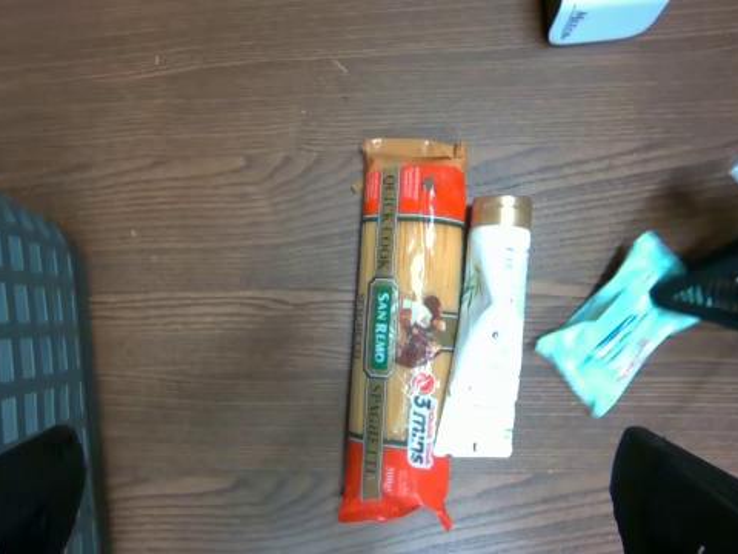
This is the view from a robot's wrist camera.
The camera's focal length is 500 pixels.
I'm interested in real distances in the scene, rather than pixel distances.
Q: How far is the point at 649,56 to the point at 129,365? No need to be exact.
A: 54 cm
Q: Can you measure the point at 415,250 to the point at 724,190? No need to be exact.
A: 28 cm
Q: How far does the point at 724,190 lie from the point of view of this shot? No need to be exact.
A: 45 cm
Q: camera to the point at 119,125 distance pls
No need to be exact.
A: 45 cm
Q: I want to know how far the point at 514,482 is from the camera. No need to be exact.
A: 43 cm
